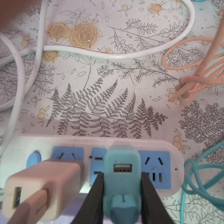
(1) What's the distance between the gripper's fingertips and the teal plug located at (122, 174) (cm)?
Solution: around 1.3cm
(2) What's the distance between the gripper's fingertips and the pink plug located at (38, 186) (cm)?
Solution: around 5.6cm
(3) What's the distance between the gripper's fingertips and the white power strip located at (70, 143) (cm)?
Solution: around 7.0cm
